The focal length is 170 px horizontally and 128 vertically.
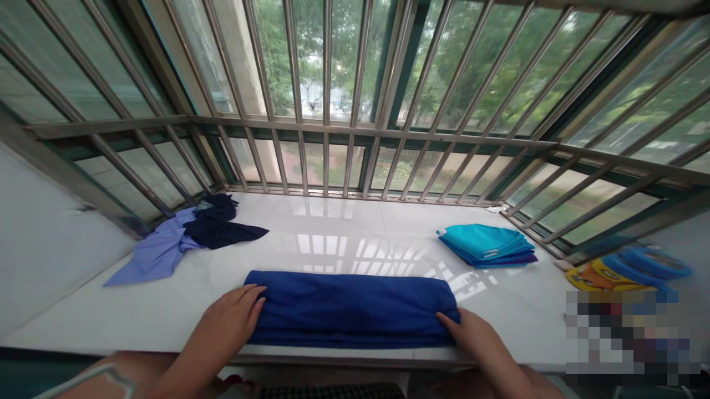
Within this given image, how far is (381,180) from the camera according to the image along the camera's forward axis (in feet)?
18.586

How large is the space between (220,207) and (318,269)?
1294mm

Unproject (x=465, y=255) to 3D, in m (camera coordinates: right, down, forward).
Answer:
(0.387, 0.271, 0.574)

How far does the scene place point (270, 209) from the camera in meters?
0.969

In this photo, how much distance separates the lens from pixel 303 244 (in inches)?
51.07

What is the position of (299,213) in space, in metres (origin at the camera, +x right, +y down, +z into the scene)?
(-0.297, 0.149, 1.003)

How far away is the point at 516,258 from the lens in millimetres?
569

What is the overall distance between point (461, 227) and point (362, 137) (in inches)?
24.27

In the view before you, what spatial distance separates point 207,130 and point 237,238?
59.2cm

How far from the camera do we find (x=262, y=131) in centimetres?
71.6

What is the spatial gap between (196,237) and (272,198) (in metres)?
0.376

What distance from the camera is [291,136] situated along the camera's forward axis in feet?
2.378

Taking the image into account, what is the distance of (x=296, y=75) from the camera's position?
52.5 cm

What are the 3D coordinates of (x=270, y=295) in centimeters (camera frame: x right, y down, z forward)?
(-19.5, 33.1, 42.2)

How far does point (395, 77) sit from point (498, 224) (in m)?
0.930

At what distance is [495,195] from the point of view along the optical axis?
0.910 metres

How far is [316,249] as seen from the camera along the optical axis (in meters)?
1.357
